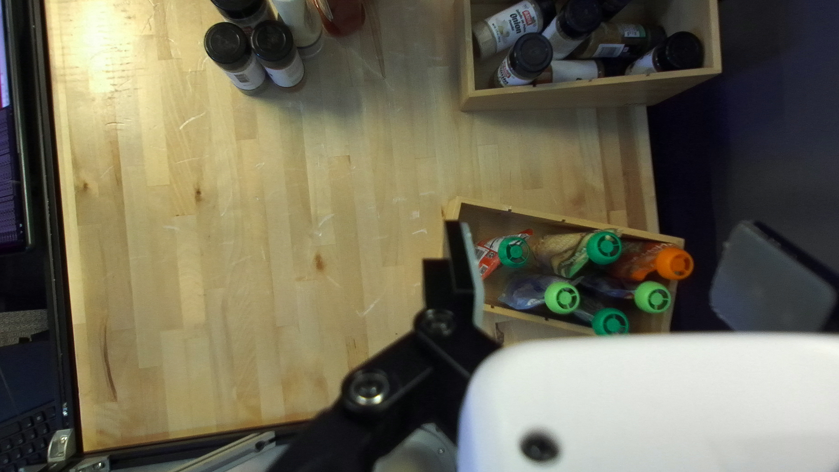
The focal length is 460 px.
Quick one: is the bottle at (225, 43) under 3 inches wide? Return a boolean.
True
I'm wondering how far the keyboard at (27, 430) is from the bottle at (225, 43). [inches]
20.6
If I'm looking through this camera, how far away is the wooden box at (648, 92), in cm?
56.0
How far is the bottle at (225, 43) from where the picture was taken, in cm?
47.8
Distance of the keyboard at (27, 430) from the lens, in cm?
55.8
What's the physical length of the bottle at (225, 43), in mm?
89
